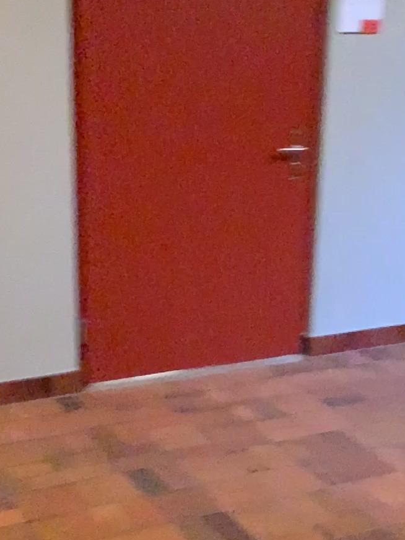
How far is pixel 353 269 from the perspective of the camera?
4779 millimetres

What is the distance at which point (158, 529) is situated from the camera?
3.08m

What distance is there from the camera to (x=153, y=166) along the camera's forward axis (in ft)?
13.9

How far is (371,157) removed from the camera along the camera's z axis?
4.68 metres

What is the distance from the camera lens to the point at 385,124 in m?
4.66

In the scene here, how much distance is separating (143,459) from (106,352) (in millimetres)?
880

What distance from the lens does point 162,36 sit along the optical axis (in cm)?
412

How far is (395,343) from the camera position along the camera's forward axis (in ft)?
15.8

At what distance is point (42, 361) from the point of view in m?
4.21

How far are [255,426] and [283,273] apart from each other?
985 millimetres

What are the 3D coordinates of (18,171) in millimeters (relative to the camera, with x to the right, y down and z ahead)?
(-724, -387, 3944)

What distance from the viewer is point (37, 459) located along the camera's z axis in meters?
3.55

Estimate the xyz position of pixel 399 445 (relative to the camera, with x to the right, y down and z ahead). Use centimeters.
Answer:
(75, 67, 371)

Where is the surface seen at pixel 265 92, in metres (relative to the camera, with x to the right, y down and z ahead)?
(0.28, -0.78, 4.38)
